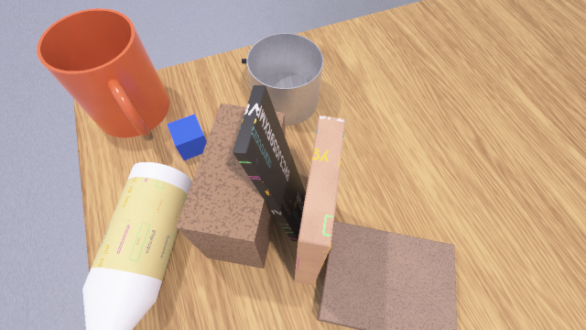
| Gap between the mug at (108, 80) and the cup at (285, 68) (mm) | 100 mm |
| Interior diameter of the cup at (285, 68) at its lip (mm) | 78 mm |
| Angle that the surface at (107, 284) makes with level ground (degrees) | 2° |
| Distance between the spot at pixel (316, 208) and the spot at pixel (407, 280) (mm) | 147 mm |
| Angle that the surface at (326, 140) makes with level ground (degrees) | 0° |
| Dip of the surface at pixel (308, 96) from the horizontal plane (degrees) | 90° |
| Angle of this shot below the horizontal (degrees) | 62° |
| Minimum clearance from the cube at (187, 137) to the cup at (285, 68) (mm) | 67 mm |
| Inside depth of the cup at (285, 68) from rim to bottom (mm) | 59 mm |
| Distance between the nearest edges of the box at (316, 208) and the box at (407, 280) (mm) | 8 mm |
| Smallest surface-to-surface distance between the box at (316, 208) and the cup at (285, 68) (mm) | 92 mm |
